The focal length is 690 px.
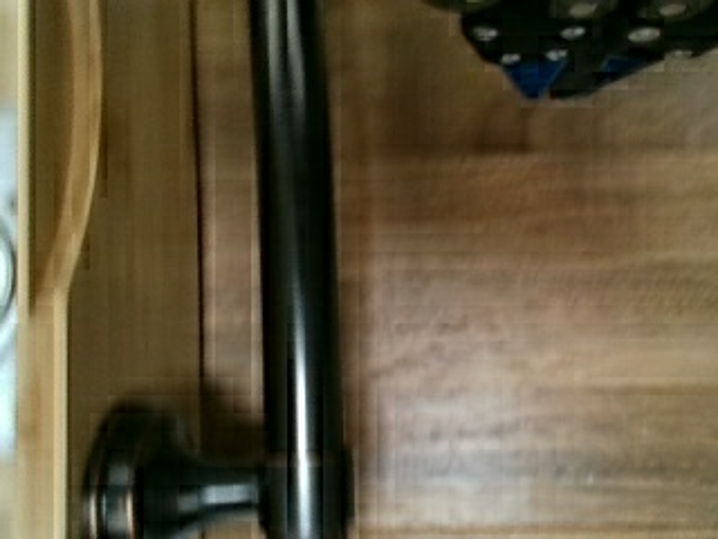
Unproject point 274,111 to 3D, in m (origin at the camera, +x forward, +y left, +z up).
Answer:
(0.196, 0.023, 0.044)

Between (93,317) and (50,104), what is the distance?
2.11 inches

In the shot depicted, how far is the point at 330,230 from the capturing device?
197 millimetres

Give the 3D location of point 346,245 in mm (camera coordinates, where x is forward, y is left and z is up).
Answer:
(260, 5, 9)

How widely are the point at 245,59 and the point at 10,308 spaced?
0.122 m

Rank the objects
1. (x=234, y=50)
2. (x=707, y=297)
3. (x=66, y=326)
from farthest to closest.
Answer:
1. (x=234, y=50)
2. (x=707, y=297)
3. (x=66, y=326)

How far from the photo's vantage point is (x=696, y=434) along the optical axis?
0.778 ft

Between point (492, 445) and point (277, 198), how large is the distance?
12.1cm

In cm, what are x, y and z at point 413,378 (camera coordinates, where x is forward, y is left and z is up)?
(25.2, -2.0, -4.0)

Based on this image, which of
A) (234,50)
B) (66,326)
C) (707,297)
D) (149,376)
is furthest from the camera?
(234,50)

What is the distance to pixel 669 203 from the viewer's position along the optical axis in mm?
246

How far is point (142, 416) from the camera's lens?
18.8 cm

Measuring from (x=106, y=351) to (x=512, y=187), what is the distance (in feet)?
0.492

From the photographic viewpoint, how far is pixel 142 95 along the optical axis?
0.218 meters

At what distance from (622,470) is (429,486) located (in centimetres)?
6.8

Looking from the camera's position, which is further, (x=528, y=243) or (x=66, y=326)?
(x=528, y=243)

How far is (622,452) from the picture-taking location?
9.45 inches

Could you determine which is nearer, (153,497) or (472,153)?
(153,497)

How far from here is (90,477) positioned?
171 millimetres

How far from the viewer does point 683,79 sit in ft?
0.822

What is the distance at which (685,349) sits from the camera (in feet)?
0.789

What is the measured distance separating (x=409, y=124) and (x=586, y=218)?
75 mm

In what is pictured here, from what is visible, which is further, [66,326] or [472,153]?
[472,153]
